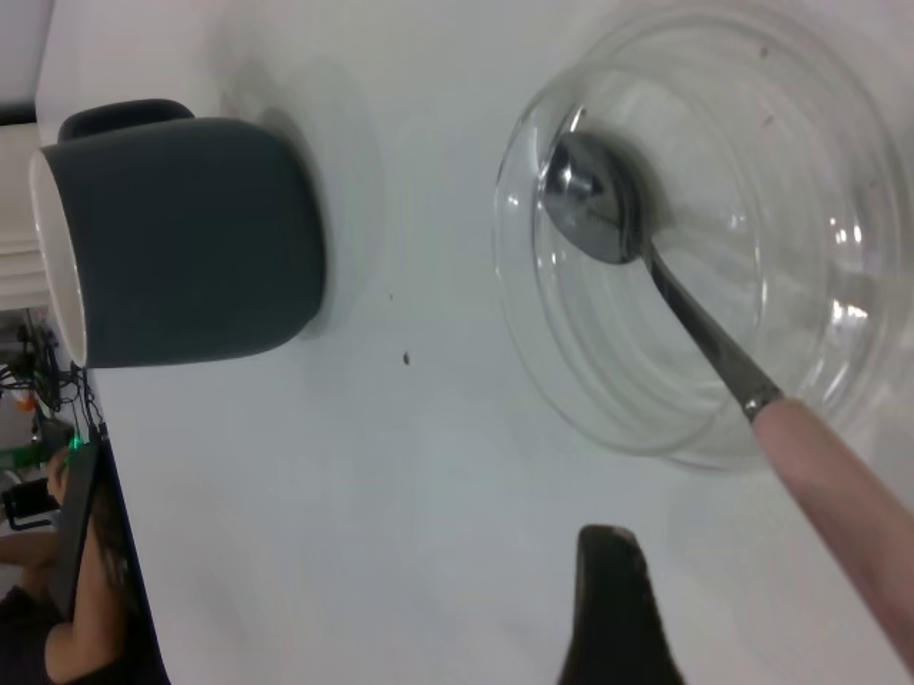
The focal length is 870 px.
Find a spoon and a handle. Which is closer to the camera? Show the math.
Spoon: at (597, 200), depth ≈ 19.2 cm
Handle: at (137, 113), depth ≈ 36.2 cm
Comparison: 19.2 < 36.2
Answer: spoon
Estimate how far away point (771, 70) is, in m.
0.15
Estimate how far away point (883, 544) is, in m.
0.11
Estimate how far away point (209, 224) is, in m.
0.30
